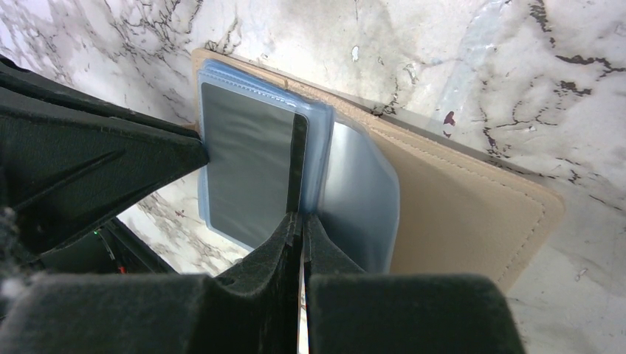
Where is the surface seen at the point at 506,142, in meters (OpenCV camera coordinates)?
(0.056, -0.011, 0.093)

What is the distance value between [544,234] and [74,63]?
1.049ft

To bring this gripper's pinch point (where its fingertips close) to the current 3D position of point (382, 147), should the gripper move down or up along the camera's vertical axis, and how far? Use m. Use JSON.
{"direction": "up", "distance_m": 0.030}

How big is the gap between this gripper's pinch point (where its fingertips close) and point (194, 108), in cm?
8.9

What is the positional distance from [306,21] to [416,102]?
0.166 ft

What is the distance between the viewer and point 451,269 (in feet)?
0.391

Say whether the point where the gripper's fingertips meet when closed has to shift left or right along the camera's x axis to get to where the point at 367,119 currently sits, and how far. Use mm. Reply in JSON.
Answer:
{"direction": "right", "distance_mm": 24}

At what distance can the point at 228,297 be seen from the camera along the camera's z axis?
0.126 feet

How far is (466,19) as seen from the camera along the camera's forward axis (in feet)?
0.290

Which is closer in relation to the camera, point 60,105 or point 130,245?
point 60,105

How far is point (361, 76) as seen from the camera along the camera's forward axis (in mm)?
113

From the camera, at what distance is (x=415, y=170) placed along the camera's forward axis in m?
0.112

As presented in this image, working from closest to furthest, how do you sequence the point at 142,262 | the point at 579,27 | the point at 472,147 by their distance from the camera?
the point at 579,27
the point at 472,147
the point at 142,262

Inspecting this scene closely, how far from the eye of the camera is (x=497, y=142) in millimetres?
95

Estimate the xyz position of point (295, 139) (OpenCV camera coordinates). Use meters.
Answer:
(-0.008, -0.016, 0.130)

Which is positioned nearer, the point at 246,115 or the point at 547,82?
the point at 547,82

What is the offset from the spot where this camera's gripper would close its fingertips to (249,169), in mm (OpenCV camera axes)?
(-25, -23, 0)

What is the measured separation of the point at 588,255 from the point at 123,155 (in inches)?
6.79

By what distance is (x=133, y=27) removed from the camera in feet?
0.601

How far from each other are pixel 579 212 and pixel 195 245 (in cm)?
22.6

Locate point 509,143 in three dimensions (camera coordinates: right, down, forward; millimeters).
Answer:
(57, -10, 93)

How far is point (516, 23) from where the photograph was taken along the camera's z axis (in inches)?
3.24

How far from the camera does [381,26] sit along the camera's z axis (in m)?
0.102

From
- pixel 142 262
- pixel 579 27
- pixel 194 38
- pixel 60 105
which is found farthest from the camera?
pixel 142 262

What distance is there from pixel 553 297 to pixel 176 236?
0.786 ft

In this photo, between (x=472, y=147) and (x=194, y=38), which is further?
(x=194, y=38)

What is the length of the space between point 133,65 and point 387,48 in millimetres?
170
